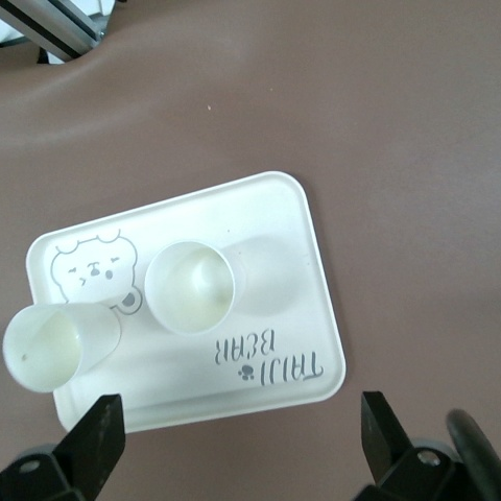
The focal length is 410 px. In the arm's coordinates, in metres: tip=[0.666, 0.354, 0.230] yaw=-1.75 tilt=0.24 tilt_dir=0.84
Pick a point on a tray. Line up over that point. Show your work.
Tray: at (273, 355)
Going straight down, the gripper lands at: (304, 316)
Error right in the image ≈ -0.030 m
Error up in the image ≈ -0.039 m
Image right, in the arm's axes = (cos(yaw), sin(yaw)) = (cos(-1.75), sin(-1.75)) = (-0.178, -0.984)
Image up, in the arm's axes = (-sin(yaw), cos(yaw)) = (0.984, -0.178)
Move = error right × image right + error up × image up = -0.030 × (-0.178, -0.984) + (-0.039) × (0.984, -0.178) = (-0.033, 0.036) m
Goal = tip + move = (0.666, 0.354) + (-0.033, 0.036) = (0.633, 0.390) m
Length of the move = √((-0.033)² + 0.036²) = 0.049 m
Lined up before moving (within 0.02 m)? 0.049 ≥ 0.02, so no
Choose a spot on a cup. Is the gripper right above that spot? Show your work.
Cup: at (53, 341)
Going straight down, the gripper lands at: (304, 316)
Error right in the image ≈ -0.217 m
Error up in the image ≈ -0.018 m
Image right, in the arm's axes = (cos(yaw), sin(yaw)) = (cos(-1.75), sin(-1.75)) = (-0.178, -0.984)
Image up, in the arm's axes = (-sin(yaw), cos(yaw)) = (0.984, -0.178)
Move = error right × image right + error up × image up = -0.217 × (-0.178, -0.984) + (-0.018) × (0.984, -0.178) = (0.021, 0.217) m
Goal = tip + move = (0.666, 0.354) + (0.021, 0.217) = (0.687, 0.571) m
Length of the move = √(0.021² + 0.217²) = 0.218 m
Lined up (within 0.02 m)? 0.218 ≥ 0.02, so no
